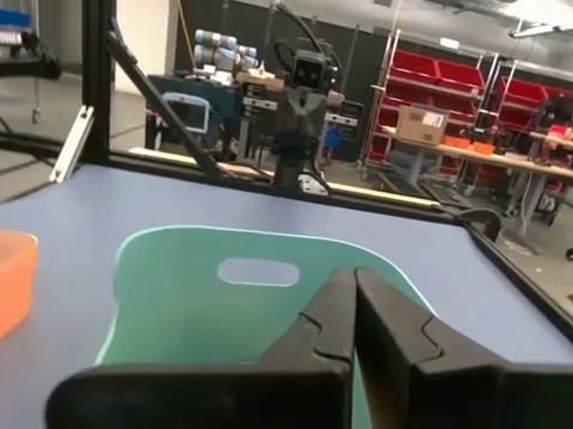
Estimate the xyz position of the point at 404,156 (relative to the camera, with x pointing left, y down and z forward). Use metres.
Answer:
(-1.080, -0.530, 3.462)

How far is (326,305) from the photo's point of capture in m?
0.079

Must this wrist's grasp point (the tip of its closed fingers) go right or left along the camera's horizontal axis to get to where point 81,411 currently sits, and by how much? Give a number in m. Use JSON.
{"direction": "left", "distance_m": 0.039}

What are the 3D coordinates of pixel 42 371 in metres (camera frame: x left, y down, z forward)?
(0.175, 0.113, 0.291)

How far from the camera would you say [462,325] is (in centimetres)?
43.1

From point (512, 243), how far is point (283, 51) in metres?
3.379

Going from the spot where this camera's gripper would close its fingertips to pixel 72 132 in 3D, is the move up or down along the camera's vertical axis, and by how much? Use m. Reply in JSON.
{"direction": "up", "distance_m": 0.158}

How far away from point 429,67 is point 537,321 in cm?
426.7

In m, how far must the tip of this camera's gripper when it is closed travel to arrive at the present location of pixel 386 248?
0.517

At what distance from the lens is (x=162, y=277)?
0.272 m

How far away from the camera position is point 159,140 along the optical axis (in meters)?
2.897

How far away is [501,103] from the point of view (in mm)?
4048

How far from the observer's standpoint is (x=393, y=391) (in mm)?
68

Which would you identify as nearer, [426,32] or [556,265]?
[556,265]

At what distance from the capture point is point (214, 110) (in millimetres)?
2707

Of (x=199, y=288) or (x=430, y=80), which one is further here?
(x=430, y=80)

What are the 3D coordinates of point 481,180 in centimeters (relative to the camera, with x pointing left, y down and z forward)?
(-218.6, -38.1, 414.3)

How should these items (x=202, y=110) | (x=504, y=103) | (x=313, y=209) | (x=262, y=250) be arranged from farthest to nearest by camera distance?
1. (x=504, y=103)
2. (x=202, y=110)
3. (x=313, y=209)
4. (x=262, y=250)

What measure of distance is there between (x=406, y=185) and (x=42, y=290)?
255.0 centimetres

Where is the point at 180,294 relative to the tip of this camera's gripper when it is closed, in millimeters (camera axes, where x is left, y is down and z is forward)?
(96, 40, 179)

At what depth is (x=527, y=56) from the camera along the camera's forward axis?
14.274 feet

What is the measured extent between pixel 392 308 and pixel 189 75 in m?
3.010

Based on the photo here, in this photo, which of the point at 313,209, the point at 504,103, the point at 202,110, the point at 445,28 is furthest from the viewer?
the point at 445,28

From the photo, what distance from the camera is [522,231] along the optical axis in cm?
349.3

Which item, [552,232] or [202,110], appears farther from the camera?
[552,232]

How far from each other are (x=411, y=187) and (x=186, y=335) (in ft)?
8.176

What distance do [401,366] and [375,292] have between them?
0.082ft
